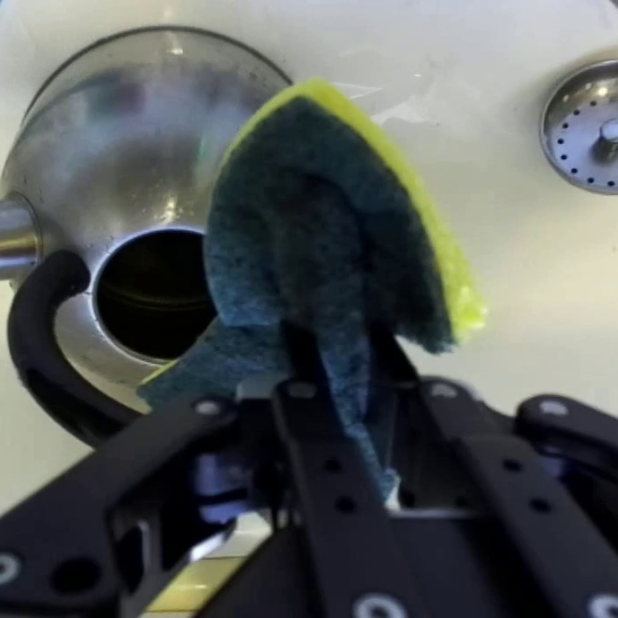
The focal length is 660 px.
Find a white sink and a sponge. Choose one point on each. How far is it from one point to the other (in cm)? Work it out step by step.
White sink: pixel (576, 278), depth ≈ 45.4 cm
Sponge: pixel (260, 250), depth ≈ 15.3 cm
Difference across the image ≈ 23.9 cm
Depth difference = 45.4 - 15.3 = 30.1 cm
Straight-line distance = √(difference across the image² + depth difference²) = √(23.9² + 30.1²) = 38.4 cm
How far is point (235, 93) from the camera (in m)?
0.320
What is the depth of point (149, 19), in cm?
35.2
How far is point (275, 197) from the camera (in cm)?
14.7
